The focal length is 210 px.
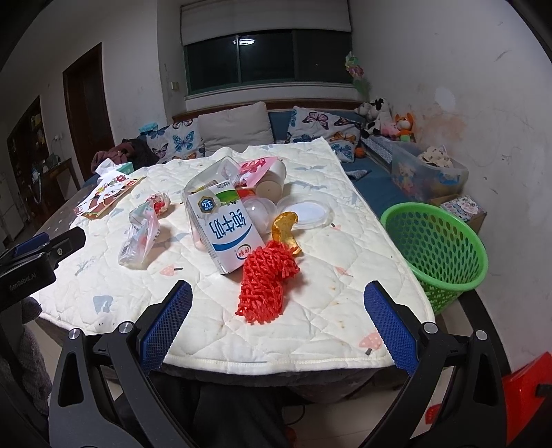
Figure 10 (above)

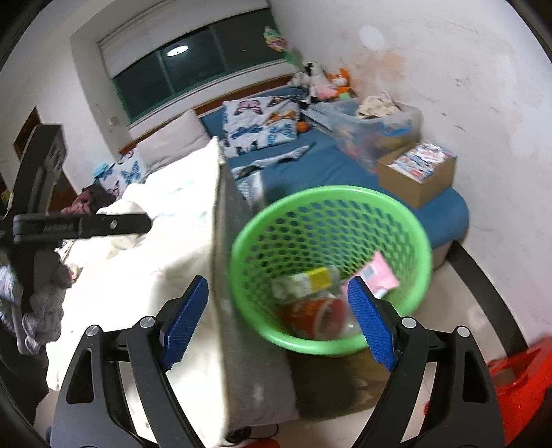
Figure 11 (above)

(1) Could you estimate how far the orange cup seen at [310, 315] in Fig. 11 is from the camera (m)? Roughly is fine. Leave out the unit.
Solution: 0.30
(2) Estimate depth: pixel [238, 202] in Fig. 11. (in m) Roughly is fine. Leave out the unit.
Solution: 0.51
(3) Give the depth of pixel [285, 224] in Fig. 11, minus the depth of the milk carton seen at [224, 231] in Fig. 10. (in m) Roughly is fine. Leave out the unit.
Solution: 0.12
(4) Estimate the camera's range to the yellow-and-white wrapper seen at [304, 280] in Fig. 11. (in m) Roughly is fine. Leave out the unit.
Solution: 0.35
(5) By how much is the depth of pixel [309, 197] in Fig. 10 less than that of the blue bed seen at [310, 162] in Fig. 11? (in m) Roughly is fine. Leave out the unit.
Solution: 0.60
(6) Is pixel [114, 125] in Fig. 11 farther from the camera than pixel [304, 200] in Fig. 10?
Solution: Yep.
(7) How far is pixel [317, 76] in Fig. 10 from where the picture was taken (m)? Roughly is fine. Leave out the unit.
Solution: 2.08
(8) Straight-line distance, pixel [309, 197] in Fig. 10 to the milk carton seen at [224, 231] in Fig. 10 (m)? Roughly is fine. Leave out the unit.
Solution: 0.23
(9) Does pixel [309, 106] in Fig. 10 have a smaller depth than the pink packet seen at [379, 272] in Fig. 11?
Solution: Nope.
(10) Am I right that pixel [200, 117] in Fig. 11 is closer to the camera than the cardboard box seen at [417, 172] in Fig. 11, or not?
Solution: Nope.
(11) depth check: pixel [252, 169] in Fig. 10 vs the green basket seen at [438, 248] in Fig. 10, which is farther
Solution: green basket seen at [438, 248] in Fig. 10
